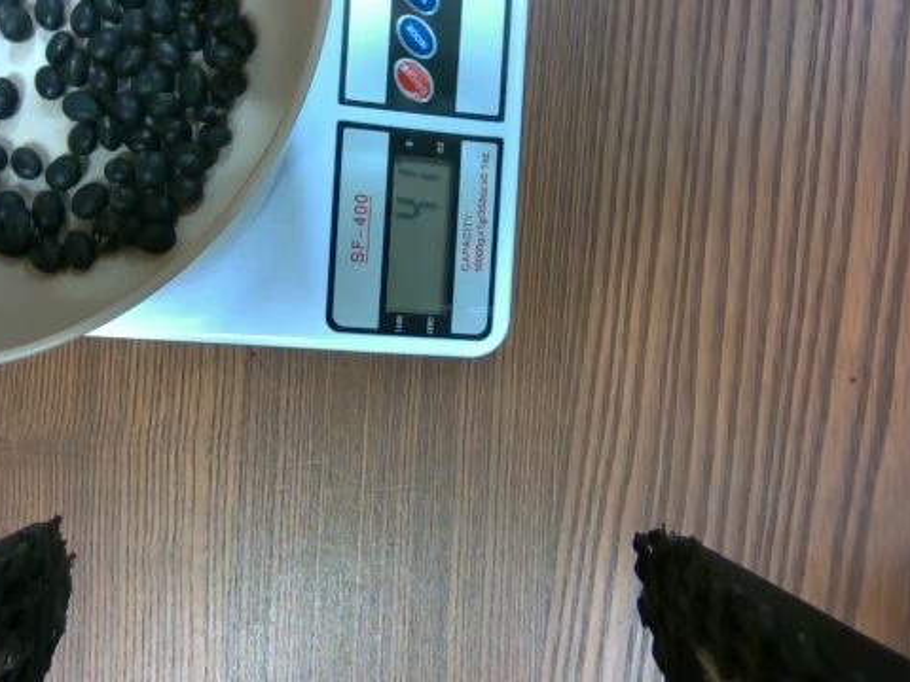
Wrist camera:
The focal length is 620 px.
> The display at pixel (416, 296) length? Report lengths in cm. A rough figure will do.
~5 cm
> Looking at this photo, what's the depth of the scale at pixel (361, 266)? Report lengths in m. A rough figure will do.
~0.20 m
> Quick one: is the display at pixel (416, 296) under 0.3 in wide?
no
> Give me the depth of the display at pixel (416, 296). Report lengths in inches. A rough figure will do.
~8 in
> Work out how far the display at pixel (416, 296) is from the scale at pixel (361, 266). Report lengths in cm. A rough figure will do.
~2 cm
